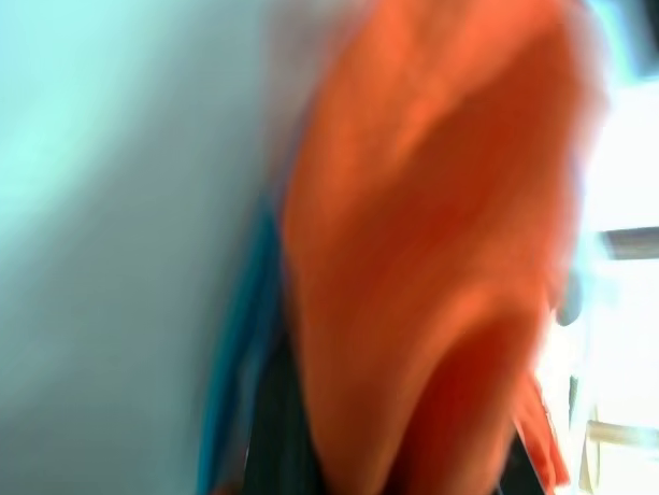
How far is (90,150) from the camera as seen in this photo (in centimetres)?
8.9

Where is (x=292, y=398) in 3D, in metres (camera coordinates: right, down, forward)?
(-0.005, 0.022, 0.061)

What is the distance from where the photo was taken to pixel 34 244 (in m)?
0.079

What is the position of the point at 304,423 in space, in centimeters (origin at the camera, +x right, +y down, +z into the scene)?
(-0.3, 2.5, 5.9)

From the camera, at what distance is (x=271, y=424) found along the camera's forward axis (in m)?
0.059

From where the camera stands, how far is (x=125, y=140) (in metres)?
0.095

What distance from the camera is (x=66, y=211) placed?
0.083 m

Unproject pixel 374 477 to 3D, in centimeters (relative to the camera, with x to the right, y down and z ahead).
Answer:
(0.6, 3.1, 5.7)

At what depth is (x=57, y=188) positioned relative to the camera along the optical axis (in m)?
0.083

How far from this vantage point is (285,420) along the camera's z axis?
5.9 centimetres

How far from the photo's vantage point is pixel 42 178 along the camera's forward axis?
0.081 m

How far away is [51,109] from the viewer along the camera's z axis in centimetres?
8.4
